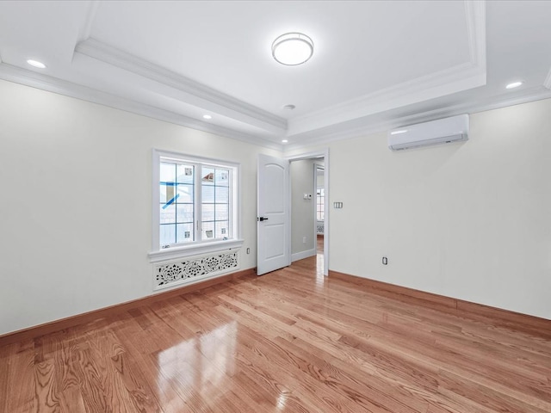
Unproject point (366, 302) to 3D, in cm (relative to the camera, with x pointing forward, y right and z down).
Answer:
(300, 116, 123)

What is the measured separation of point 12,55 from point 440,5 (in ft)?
10.9

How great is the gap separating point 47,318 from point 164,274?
1.11 meters

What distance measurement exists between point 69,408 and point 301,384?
57.1 inches

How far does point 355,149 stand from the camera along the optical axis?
3740 mm

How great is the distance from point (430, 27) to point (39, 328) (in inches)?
167

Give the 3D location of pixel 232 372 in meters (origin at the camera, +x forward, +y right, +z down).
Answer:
(1.73, -0.31, 1.22)

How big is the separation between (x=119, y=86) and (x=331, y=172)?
3076mm

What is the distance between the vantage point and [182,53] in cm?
218

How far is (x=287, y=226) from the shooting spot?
15.2 feet

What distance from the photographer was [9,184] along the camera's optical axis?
207 centimetres

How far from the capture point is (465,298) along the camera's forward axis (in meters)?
2.78

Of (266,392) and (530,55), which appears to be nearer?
(266,392)

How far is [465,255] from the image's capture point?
9.16 feet

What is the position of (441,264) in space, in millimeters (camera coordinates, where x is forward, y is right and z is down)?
(2957, 2087, 732)

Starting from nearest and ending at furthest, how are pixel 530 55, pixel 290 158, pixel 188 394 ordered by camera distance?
1. pixel 188 394
2. pixel 530 55
3. pixel 290 158

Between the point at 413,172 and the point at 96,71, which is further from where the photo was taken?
the point at 413,172

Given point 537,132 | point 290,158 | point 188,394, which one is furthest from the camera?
point 290,158

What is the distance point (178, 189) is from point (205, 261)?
112 cm

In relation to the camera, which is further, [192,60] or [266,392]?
[192,60]

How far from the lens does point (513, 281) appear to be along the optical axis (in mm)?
2523

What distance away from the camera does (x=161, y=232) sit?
3.11m

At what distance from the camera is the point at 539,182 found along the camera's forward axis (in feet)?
7.88
